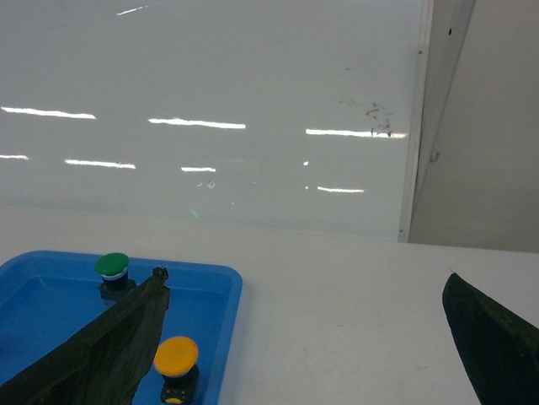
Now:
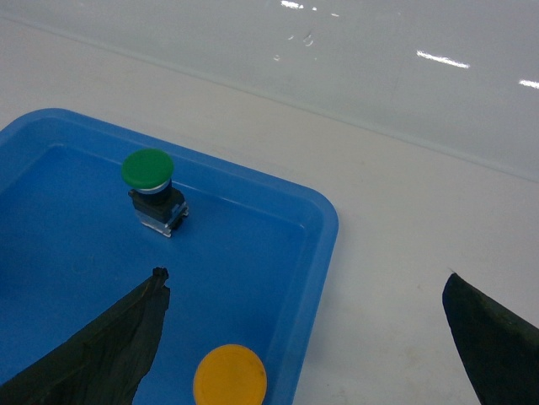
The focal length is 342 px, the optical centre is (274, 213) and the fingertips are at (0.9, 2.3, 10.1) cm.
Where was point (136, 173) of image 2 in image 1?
[104, 265]
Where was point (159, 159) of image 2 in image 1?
[119, 255]
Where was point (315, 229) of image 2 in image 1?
[227, 289]
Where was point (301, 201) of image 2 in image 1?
[216, 273]
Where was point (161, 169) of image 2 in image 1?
[121, 260]
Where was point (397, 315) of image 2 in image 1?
[293, 331]
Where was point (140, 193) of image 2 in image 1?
[107, 281]
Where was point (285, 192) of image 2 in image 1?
[204, 270]
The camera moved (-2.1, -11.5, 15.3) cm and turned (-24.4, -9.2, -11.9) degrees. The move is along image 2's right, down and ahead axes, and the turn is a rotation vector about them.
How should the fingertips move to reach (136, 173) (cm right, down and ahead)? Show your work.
Match in image 1: (104, 265)
Lens distortion: small
Without the rotation = (104, 265) rotated by (24.4, 9.2, 11.9) degrees = (170, 88)
Disparity in y = 88 − 173 = -85 px
Pixels from centre = 88 − 213 = -125 px
Depth = (focal length × move down − pixels from centre × move ahead) ÷ disparity = (342 × (-11.5) − (-125) × 15.3) ÷ (-85) = (-3933 − (-1912.5)) ÷ (-85) = -2020.5 ÷ (-85) = 23.8 cm
Right of the camera = (x − centre x) × depth ÷ focal length = (136 − 274) × 23.8 ÷ 342 = -9.6 cm
Down from the camera = (y − centre y) × depth ÷ focal length = (173 − 213) × 23.8 ÷ 342 = -2.8 cm
From the fingertips = (right, down, depth) − fingertips = (-9.6, -2.8, 23.8) − (0.9, 2.3, 10.1) = (-10.5, -5.1, 13.7) cm
Would the fingertips close on that exact spot? no
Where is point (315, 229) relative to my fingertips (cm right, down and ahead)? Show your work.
Match in image 1: (227, 289)
Lens distortion: small
Without the rotation = (227, 289) rotated by (24.4, 9.2, 11.9) degrees = (283, 136)
Disparity in y = 136 − 229 = -93 px
Pixels from centre = 136 − 213 = -77 px
Depth = (focal length × move down − pixels from centre × move ahead) ÷ disparity = (342 × (-11.5) − (-77) × 15.3) ÷ (-93) = (-3933 − (-1178.1)) ÷ (-93) = -2754.9 ÷ (-93) = 29.6 cm
Right of the camera = (x − centre x) × depth ÷ focal length = (315 − 274) × 29.6 ÷ 342 = 3.5 cm
Down from the camera = (y − centre y) × depth ÷ focal length = (229 − 213) × 29.6 ÷ 342 = 1.4 cm
From the fingertips = (right, down, depth) − fingertips = (3.5, 1.4, 29.6) − (0.9, 2.3, 10.1) = (2.6, -0.9, 19.5) cm
Would the fingertips close on that exact spot? no
